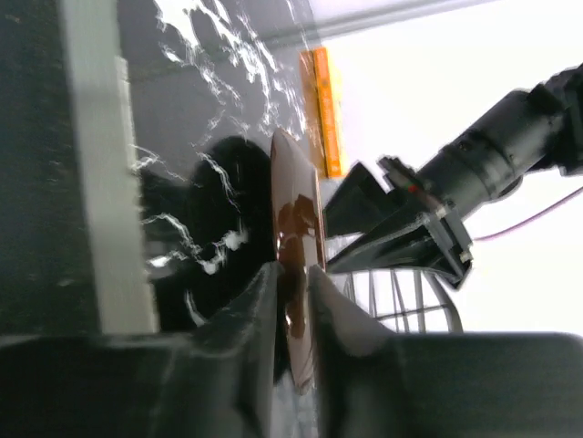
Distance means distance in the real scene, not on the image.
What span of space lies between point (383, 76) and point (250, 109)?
0.638 meters

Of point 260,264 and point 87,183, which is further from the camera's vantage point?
point 260,264

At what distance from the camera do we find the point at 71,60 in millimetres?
85

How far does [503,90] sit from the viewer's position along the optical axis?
2.343ft

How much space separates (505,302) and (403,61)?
54.5cm

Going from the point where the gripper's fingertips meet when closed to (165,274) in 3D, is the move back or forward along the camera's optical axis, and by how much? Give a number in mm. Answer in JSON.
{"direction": "back", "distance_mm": 39}

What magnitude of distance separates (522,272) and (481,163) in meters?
0.558

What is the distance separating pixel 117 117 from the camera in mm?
98

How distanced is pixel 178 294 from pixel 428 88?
769 millimetres

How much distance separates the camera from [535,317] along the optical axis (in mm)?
711

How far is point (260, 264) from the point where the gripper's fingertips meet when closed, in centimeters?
5.8

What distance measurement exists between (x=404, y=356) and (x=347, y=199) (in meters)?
0.275

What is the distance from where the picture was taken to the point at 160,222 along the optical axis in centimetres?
11.1

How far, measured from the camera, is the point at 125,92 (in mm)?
102

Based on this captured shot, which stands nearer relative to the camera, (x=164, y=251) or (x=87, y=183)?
(x=87, y=183)

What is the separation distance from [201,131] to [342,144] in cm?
50.9

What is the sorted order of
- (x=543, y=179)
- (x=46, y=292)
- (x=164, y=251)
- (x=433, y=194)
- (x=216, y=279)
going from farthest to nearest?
(x=543, y=179)
(x=433, y=194)
(x=216, y=279)
(x=164, y=251)
(x=46, y=292)

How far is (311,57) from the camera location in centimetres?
55.6

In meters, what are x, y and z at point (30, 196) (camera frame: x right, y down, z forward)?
(-0.053, -0.005, 0.070)

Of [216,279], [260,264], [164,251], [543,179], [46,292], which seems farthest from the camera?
[543,179]

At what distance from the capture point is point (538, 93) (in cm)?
27.7

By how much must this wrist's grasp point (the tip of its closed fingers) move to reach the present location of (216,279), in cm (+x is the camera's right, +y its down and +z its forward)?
(-3.0, 0.4, -0.3)

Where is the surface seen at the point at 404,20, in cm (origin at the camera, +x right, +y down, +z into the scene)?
(22.8, -42.3, 74.0)

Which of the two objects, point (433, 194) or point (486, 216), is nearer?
point (433, 194)

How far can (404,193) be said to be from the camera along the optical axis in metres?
0.269

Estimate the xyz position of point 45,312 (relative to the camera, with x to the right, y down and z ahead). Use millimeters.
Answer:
(-50, 18, 70)

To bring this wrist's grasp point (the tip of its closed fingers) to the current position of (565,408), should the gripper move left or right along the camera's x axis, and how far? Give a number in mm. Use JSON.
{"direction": "right", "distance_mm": 24}
